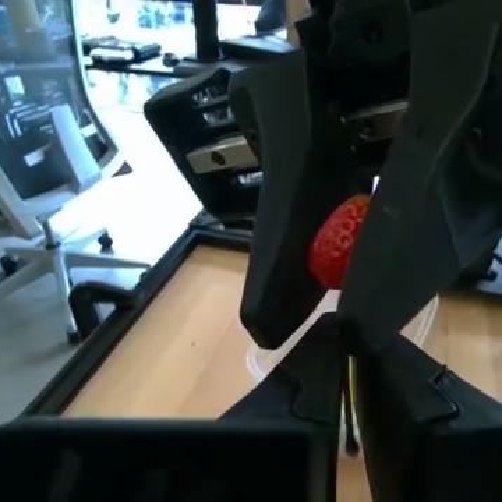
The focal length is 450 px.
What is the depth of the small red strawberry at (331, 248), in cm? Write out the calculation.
True span ≈ 2.3 cm
Edges: (320, 282), (349, 199)
Apparent span = √((349 - 320)² + (282 - 199)²) = 88 px
Distance from the camera = focal length · true span / apparent span = 450 · 2.3 / 88 = 11.8 cm
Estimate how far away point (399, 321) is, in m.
0.100
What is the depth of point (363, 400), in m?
0.091
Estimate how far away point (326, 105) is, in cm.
14.1
